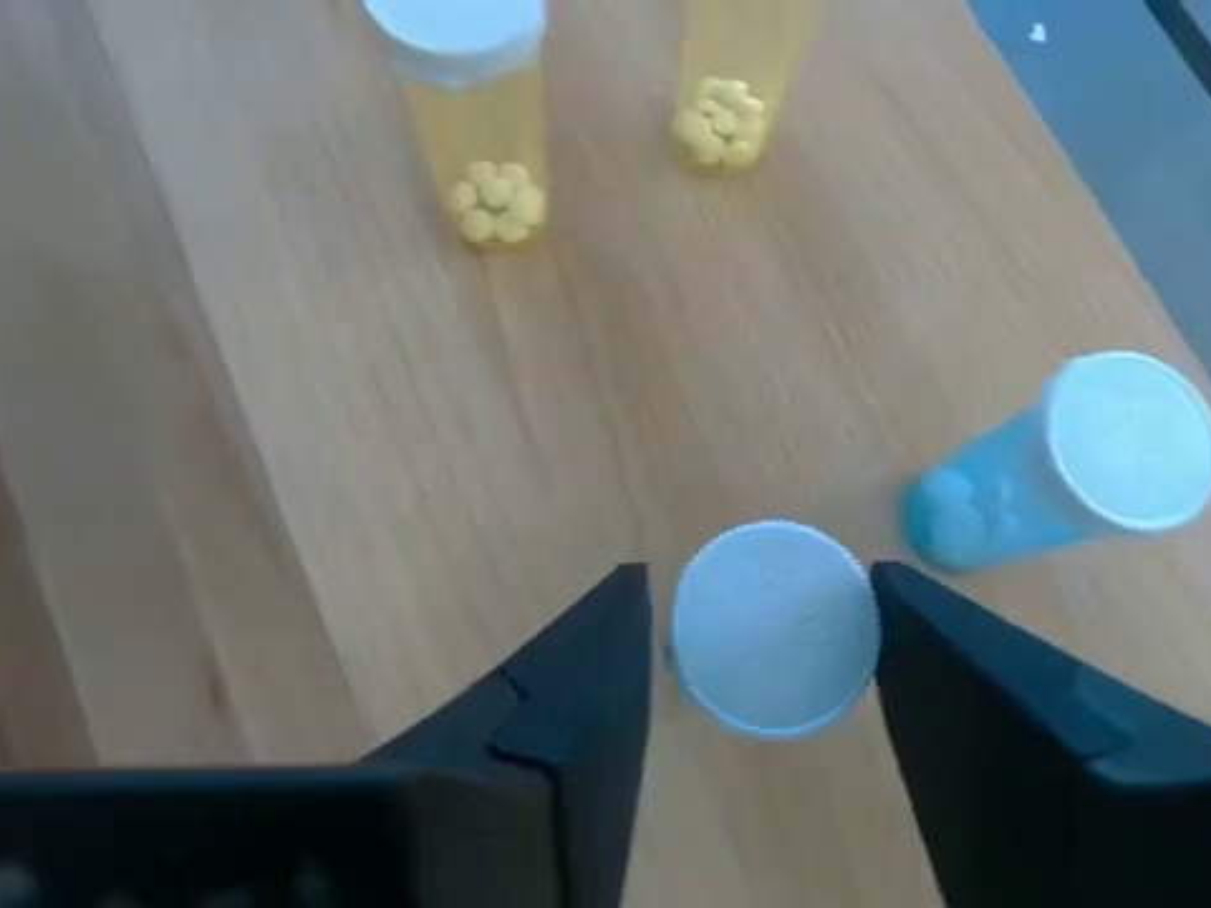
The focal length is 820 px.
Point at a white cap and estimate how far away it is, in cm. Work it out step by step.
Position in the image: (775, 616)
Endpoints: (775, 520), (775, 737)
Size in pixels = 737 - 520 = 217 px
Actual size ≈ 2.7 cm
Distance = focal length · actual size / size in pixels = 820 · 2.7 / 217 = 10.2 cm
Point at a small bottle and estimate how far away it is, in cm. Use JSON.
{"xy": [748, 39], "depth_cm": 14.9}
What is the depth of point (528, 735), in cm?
6.2
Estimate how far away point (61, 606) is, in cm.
27.6
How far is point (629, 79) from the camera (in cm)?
18.9
